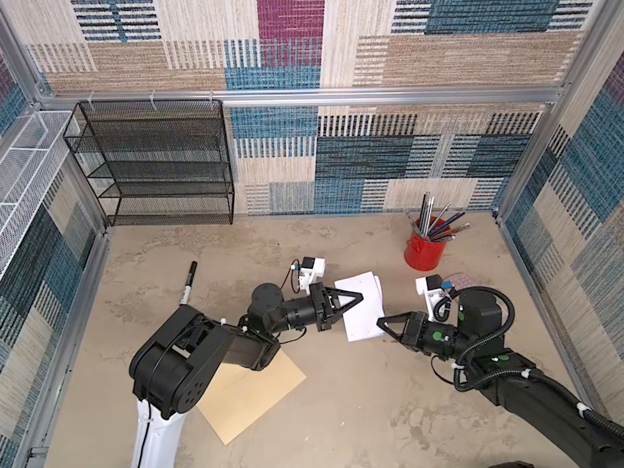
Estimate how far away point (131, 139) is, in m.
1.06
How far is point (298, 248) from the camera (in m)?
1.16
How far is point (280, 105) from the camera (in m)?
0.99
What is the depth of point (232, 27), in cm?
84.7
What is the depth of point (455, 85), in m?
0.96
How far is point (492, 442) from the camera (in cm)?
83.8
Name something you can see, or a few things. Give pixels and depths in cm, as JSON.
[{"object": "black mesh wire shelf", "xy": [144, 158], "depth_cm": 110.9}, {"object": "pens in red cup", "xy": [435, 226], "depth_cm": 106.8}, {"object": "red pen cup", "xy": [422, 253], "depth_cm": 106.6}]
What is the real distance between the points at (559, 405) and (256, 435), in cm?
54.1
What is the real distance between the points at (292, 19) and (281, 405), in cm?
79.0
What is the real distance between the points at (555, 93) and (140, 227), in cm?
111.0
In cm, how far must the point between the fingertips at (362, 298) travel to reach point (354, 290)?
2.2
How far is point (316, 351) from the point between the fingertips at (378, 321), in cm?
18.8
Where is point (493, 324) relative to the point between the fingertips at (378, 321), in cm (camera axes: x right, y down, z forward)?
14.2, -2.2, -17.6
